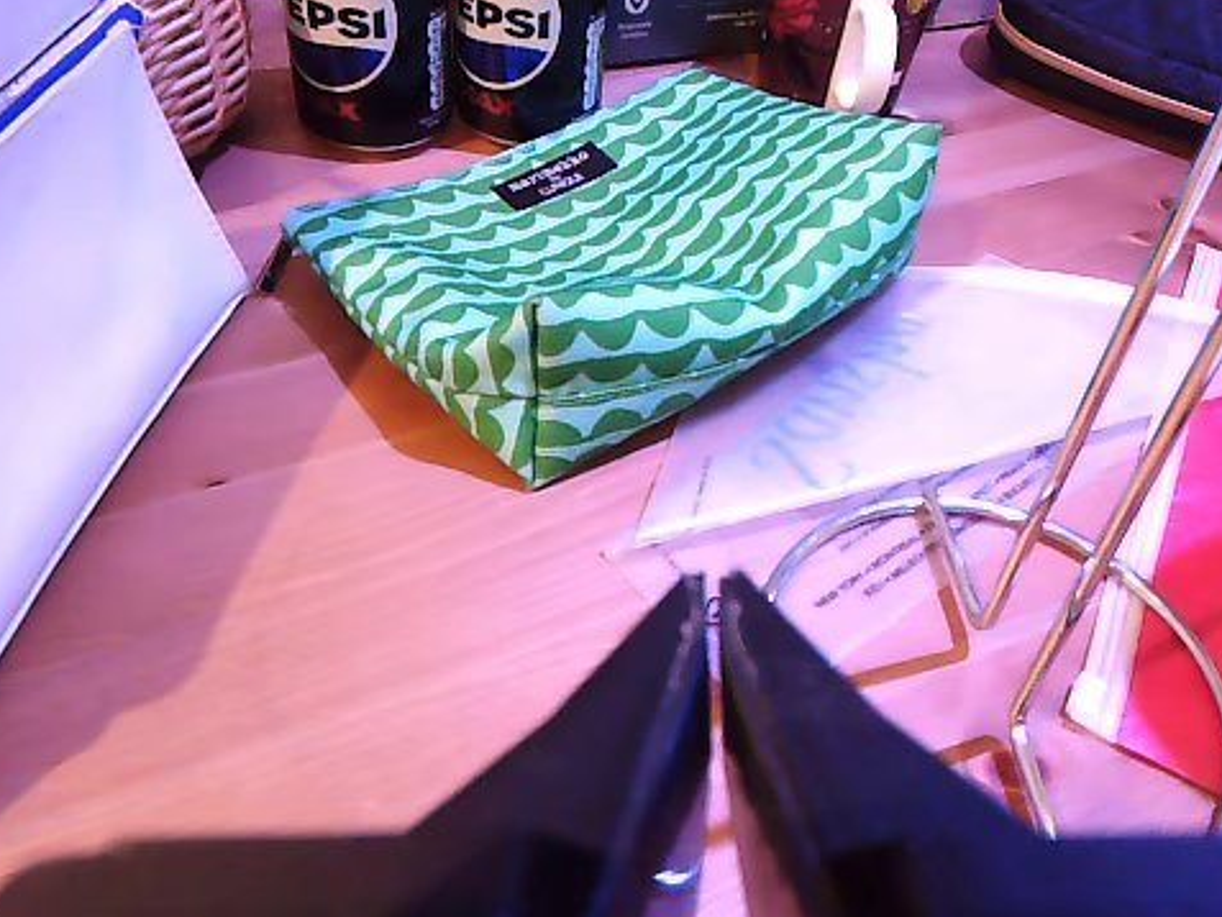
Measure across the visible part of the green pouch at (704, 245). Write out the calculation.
Real span ~ 21.1 cm
Opposite edges: (387, 357), (933, 165)
Apparent span = sqrt((933 - 387)**2 + (357 - 165)**2) = 579 px
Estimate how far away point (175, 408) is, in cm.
37.7
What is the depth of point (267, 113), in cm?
50.5
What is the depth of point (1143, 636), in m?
0.348
